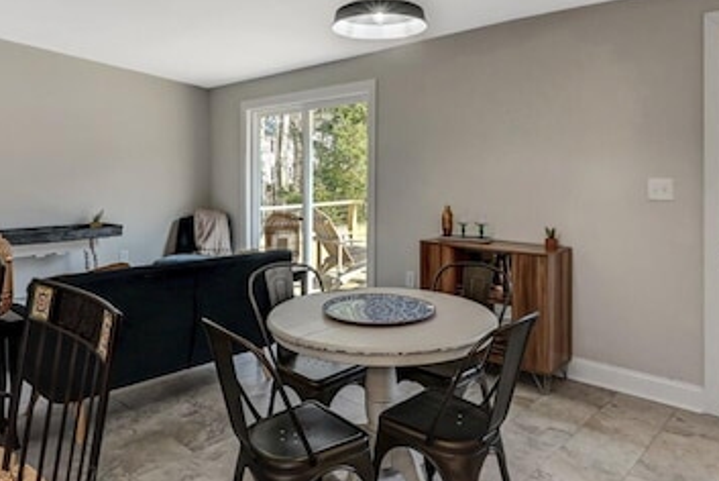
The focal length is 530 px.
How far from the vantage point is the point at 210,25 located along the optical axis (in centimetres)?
385

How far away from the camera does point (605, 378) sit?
3.38 metres

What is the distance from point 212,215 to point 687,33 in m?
4.69

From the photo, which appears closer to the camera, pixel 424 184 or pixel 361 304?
pixel 361 304

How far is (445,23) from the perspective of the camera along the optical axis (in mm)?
3506

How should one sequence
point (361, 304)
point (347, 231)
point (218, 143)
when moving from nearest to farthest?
1. point (361, 304)
2. point (347, 231)
3. point (218, 143)

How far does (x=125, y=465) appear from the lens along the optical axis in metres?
2.55

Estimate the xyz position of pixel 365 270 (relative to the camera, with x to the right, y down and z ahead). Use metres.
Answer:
(0.05, 0.22, 4.69)

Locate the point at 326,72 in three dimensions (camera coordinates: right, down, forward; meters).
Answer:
(-0.30, -1.55, 4.69)

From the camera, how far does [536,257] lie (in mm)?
3231

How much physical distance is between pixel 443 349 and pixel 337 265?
3.24 m

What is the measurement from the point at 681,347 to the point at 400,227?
203cm

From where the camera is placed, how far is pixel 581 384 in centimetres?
345

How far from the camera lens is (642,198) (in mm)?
3091

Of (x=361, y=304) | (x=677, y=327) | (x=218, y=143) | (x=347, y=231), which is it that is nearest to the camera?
(x=361, y=304)

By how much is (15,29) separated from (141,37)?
3.51 feet

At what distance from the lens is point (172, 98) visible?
582 cm

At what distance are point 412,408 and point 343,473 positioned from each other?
66 centimetres

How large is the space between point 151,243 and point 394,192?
306 cm

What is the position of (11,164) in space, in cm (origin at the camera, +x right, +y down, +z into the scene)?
(-320, -72, 483)

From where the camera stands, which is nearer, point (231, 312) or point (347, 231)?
point (231, 312)

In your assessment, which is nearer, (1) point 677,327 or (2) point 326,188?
(1) point 677,327

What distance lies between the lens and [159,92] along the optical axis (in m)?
5.71
